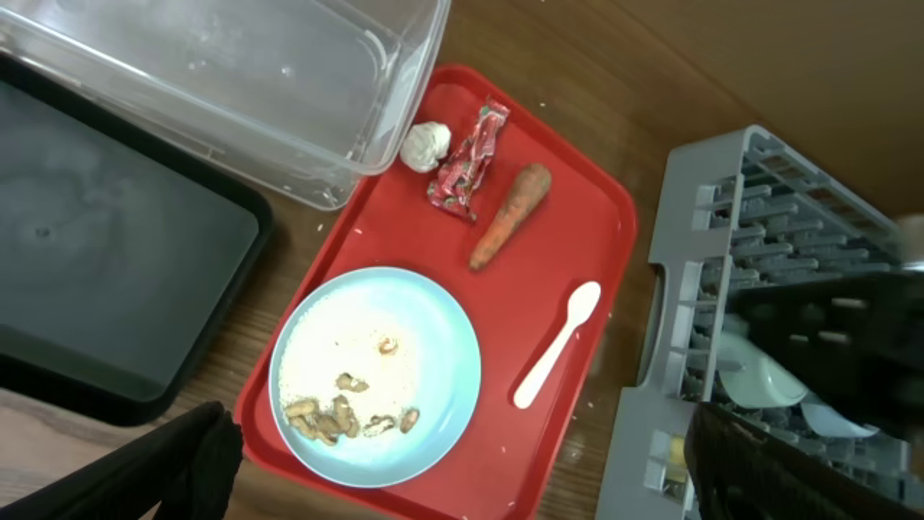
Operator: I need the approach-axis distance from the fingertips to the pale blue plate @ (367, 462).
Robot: 21cm
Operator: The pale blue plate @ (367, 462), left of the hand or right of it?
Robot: Left
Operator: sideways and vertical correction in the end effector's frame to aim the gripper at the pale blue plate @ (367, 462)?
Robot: Left: 8cm, down: 26cm
